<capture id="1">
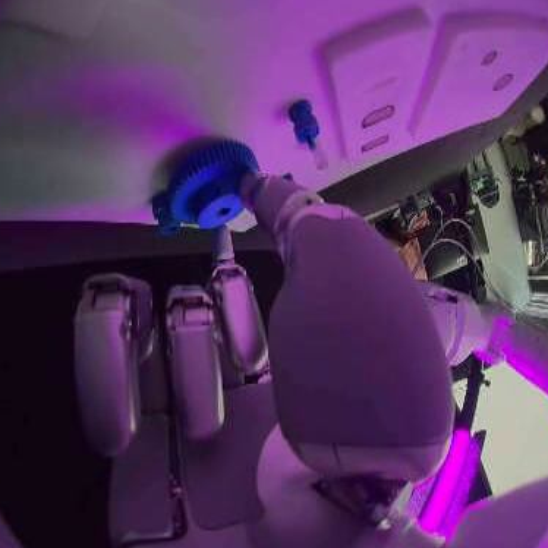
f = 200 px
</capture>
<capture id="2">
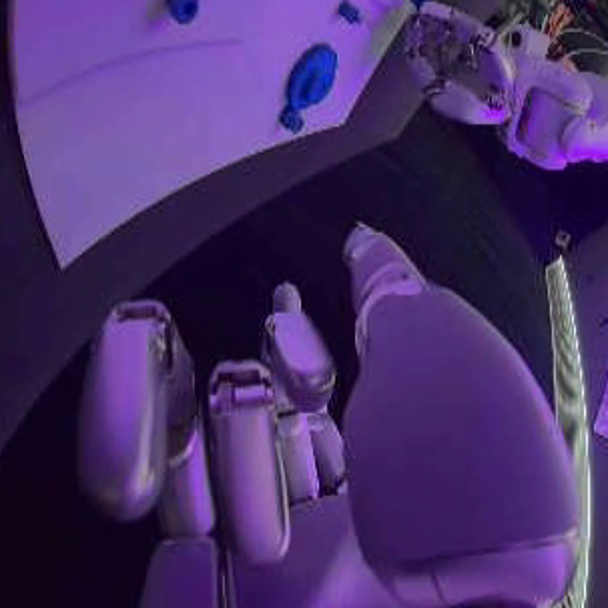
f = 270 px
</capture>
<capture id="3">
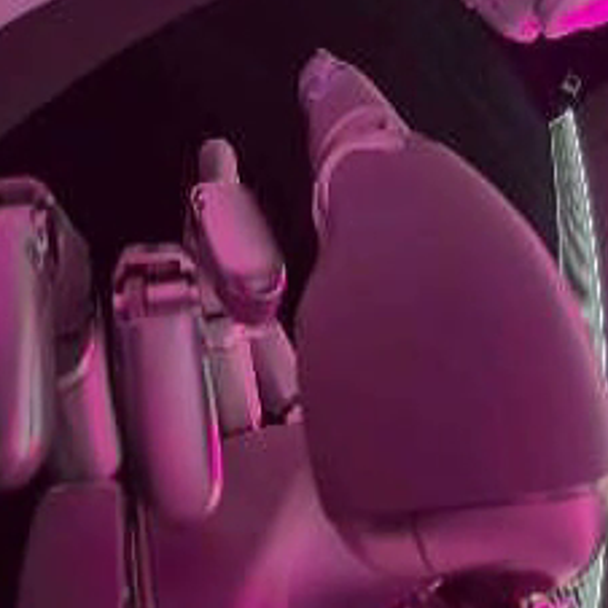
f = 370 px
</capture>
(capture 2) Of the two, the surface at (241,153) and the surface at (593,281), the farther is the surface at (593,281).
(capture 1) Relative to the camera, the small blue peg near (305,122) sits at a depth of 3.6 inches.
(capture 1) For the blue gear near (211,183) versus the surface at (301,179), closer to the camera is the blue gear near (211,183).
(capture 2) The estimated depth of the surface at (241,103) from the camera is 8.3 inches.
